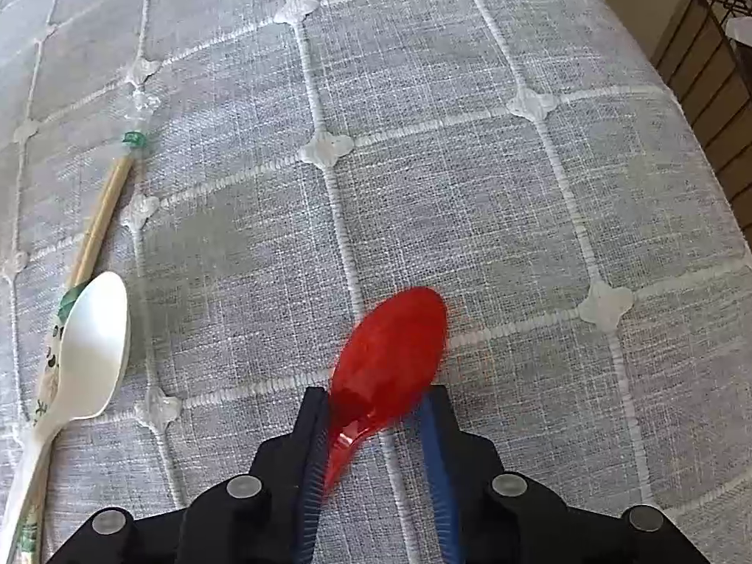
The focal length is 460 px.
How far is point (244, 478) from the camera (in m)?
0.078
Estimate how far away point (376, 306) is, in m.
0.131
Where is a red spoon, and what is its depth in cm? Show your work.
Pixel: (389, 360)
Opposite edges: (337, 363), (408, 412)
Size in pixels = √((408 - 337)² + (412 - 363)²) = 86 px
Physical size ≈ 2.2 cm
Distance = focal length · physical size / size in pixels = 460 · 2.2 / 86 = 11.8 cm
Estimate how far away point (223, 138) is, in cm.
15.0
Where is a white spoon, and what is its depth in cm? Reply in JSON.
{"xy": [94, 344], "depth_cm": 12.8}
